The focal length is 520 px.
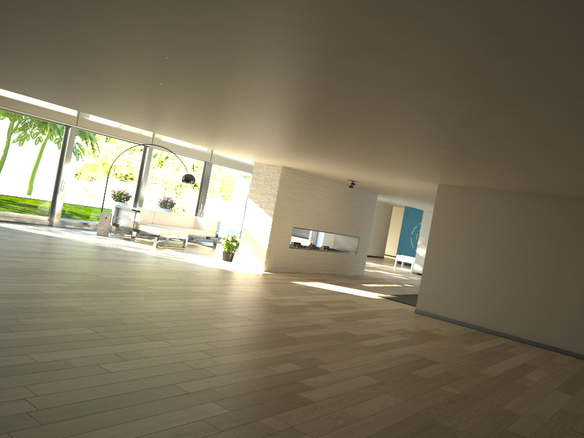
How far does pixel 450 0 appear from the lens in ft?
5.97

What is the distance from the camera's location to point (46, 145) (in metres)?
10.3

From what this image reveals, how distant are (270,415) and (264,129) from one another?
3.35m

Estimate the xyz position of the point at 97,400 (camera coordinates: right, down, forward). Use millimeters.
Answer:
(-996, 928, 2662)

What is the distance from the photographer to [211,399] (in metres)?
2.97

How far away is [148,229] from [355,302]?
4752 millimetres

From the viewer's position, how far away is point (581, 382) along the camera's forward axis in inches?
203

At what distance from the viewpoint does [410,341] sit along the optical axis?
5.60 m

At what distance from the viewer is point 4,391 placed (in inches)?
101

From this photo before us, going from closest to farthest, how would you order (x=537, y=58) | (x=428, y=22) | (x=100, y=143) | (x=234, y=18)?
(x=428, y=22)
(x=537, y=58)
(x=234, y=18)
(x=100, y=143)

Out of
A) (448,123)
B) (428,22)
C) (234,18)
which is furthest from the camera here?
(448,123)

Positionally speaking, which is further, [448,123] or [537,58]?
[448,123]

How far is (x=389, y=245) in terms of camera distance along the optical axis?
24.5 metres

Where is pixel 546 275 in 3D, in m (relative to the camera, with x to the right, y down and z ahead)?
(3.30, 0.74, 6.76)

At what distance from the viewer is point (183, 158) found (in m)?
12.8

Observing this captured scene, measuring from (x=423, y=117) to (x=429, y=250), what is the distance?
4.39 meters

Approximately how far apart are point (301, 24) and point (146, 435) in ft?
6.53

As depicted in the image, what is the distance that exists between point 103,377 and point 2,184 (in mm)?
8216

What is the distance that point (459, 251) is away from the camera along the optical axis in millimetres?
7478

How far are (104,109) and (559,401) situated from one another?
5.59m

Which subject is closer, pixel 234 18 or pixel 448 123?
pixel 234 18

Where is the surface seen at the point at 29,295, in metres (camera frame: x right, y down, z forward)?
(-2.31, 0.67, 4.57)
